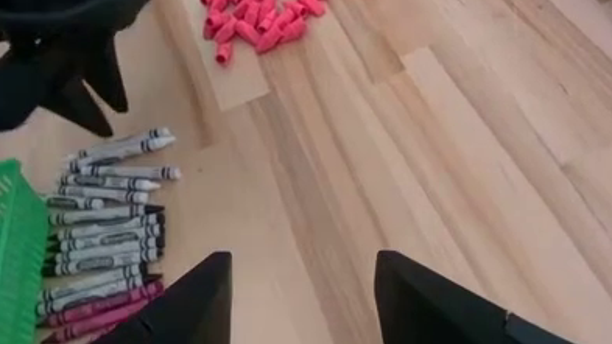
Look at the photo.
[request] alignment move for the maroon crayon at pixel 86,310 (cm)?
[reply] Move the gripper 12.6 cm to the left and 14.1 cm down.
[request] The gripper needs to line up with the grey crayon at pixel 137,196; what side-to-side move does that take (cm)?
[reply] Should be 9.9 cm to the left.
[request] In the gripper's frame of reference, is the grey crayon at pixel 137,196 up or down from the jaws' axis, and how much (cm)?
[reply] The TCP, moving up or down in the end effector's frame to center on the grey crayon at pixel 137,196, needs to go 8.2 cm down.
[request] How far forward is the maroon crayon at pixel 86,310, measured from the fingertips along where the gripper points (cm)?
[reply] The maroon crayon at pixel 86,310 is 18.6 cm ahead.
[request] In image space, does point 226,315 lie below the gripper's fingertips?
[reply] Yes.
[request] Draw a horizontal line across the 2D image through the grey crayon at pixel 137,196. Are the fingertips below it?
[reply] Yes.
